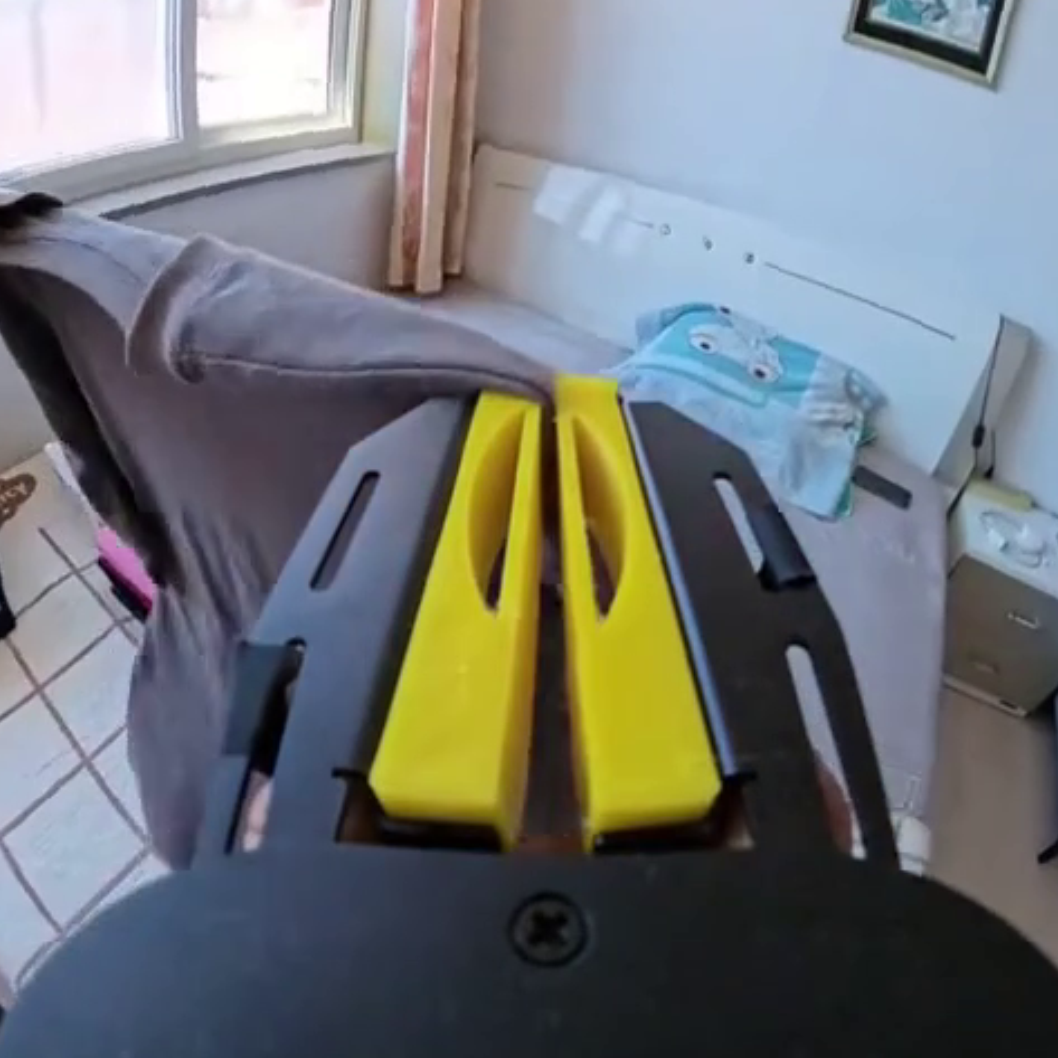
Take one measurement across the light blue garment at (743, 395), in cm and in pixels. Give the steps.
True size ≈ 80.3 cm
Edge pixels: (638, 343), (858, 453)
Apparent size = √((858 − 638)² + (453 − 343)²) = 246 px
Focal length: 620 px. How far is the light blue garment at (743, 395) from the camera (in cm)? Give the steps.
Depth = focal length × true size ÷ apparent size = 620 × 80.3 ÷ 246 = 202.4 cm
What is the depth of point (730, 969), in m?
0.041
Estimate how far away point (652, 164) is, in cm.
212.7
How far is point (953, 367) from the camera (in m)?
1.869
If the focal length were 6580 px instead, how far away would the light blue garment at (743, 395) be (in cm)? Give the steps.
Depth = focal length × true size ÷ apparent size = 6580 × 80.3 ÷ 246 = 2147.9 cm
